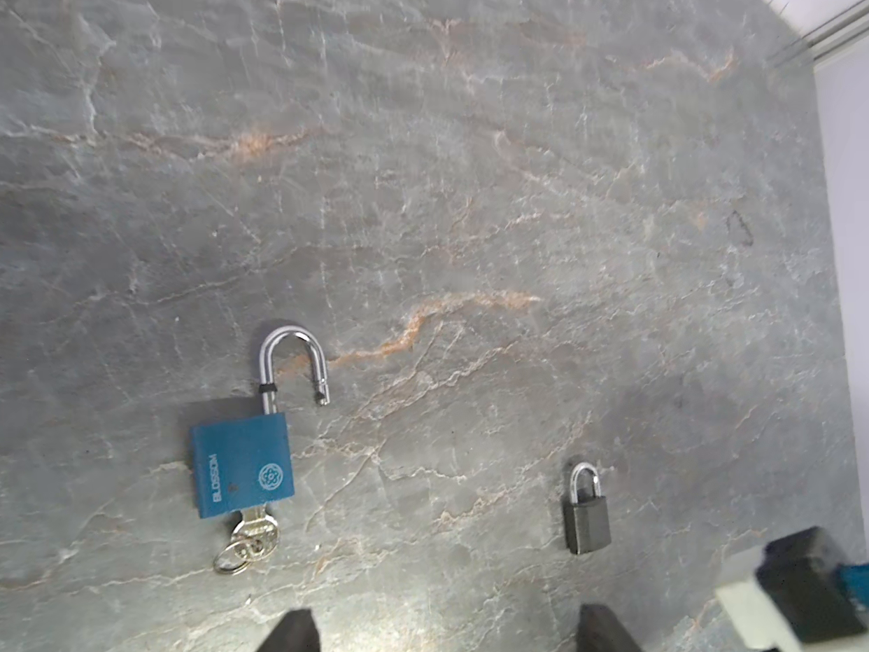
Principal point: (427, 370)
Report the vector from the camera to the key as three numbers in m, with axes x right, y down, z forward. (-0.079, 0.068, 0.205)
